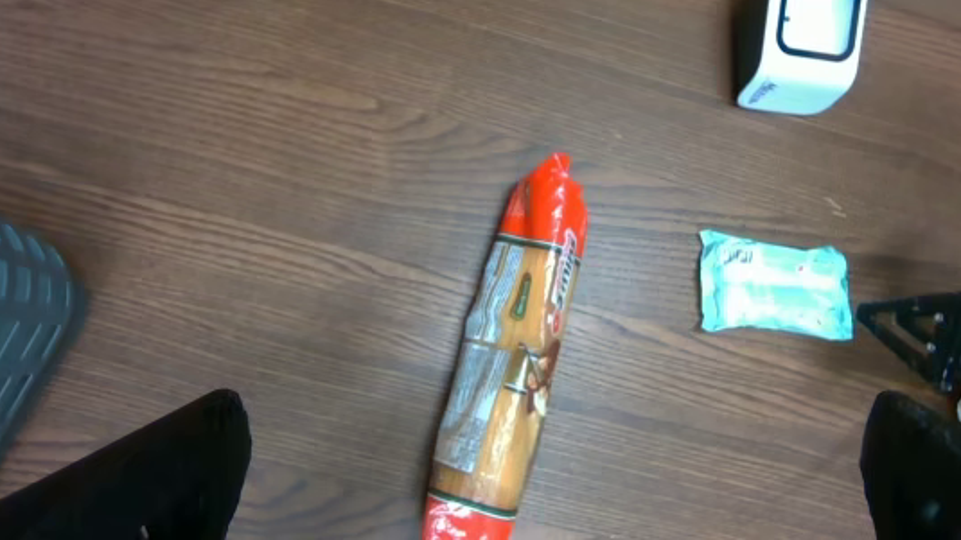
**Looking at the picture, what's the actual width of the teal packet at pixel [773, 287] in cm?**
Around 7.0cm.

**how long is the teal packet at pixel [773, 287] actually, not in the image
Report lengths in cm.**
Around 12.5cm.

**Can you measure the small white barcode scanner at pixel [802, 11] to the teal packet at pixel [773, 287] in cm?**
Around 22.8cm.

